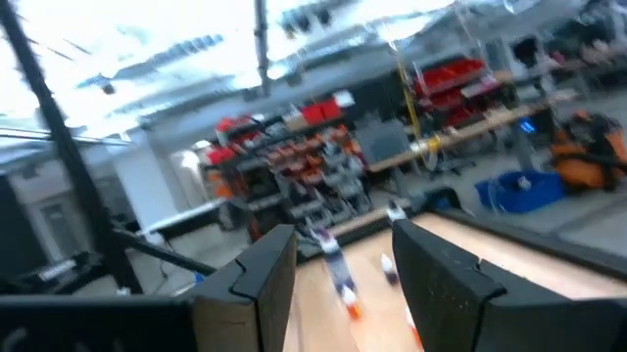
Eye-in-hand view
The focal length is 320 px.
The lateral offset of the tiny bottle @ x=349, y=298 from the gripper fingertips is 4 cm to the right.
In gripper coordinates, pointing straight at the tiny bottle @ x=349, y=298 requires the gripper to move down.
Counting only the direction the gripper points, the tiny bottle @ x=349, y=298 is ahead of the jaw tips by 28 cm.
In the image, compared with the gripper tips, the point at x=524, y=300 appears lower.
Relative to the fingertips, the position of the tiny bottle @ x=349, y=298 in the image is lower.
